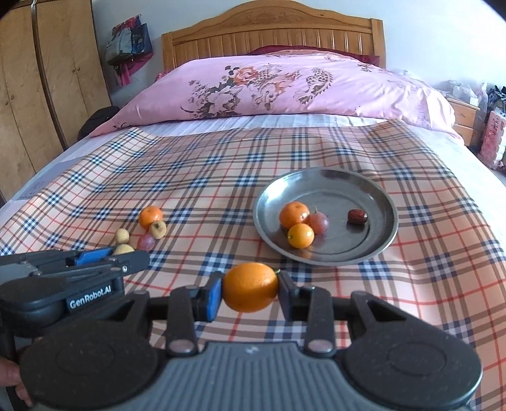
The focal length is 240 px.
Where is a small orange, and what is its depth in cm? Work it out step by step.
Pixel: (301, 234)
Opposite edges: (291, 245), (310, 226)
Size in the image = sqrt((310 - 291)^2 + (245 - 226)^2) = 27 px
True size: about 3.4 cm
Distance = focal length * true size / size in the image = 240 * 3.4 / 27 = 30.2 cm
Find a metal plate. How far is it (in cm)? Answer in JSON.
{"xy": [332, 190], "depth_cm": 38.6}
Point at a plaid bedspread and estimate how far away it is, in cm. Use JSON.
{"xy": [443, 267], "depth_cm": 22.7}
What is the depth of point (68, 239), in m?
0.38
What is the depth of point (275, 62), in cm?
83.4
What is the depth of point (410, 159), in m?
0.39
